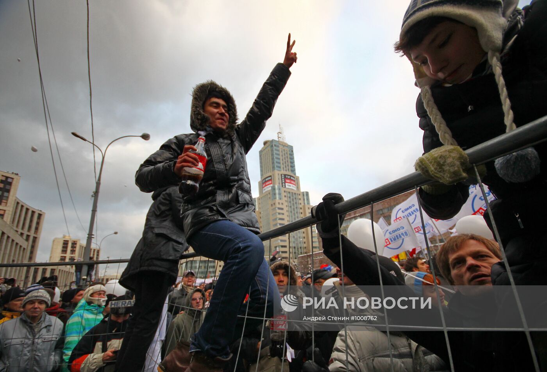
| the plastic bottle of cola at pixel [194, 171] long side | 0.21 metres |
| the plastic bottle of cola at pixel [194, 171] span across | 0.07 metres |
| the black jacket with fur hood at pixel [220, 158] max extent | 0.74 metres |
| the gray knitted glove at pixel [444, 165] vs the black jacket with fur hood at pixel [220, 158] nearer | The gray knitted glove |
